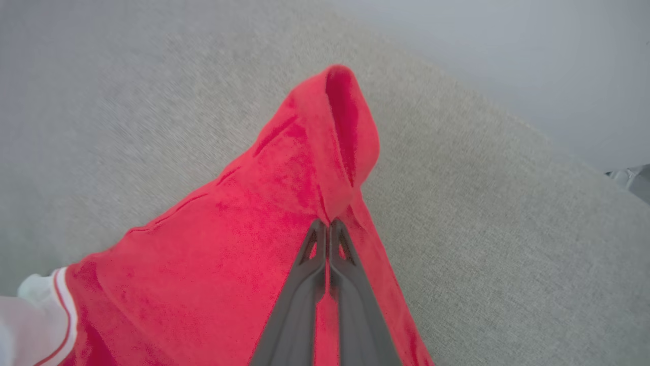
Measured in 3D, the distance from pixel (399, 84) to pixel (526, 146) is 11.1 cm.
From the viewpoint of this photo, pixel (200, 125) is 20.8 cm away.
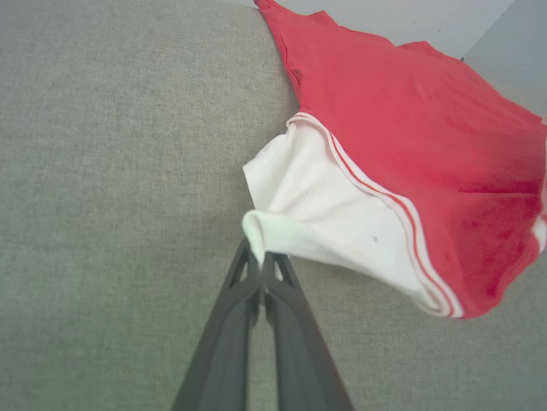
Measured in 3D, the distance from pixel (423, 219) to pixel (253, 71) is 19.8 cm.
From the viewpoint of this photo, pixel (175, 61) is 24.0 cm away.
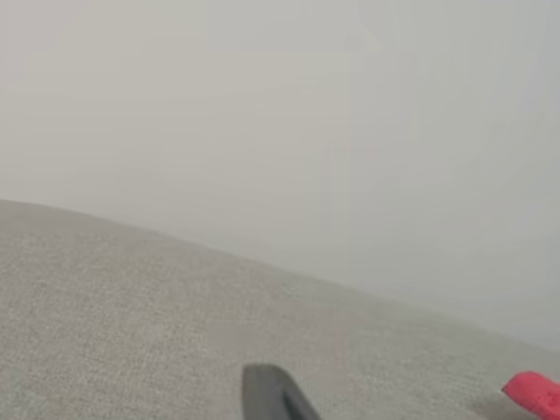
Measured in 3D, the distance from pixel (3, 76) to pixel (372, 190) is 39.4 cm.
From the viewpoint of this photo, pixel (167, 303) is 41.6 cm away.
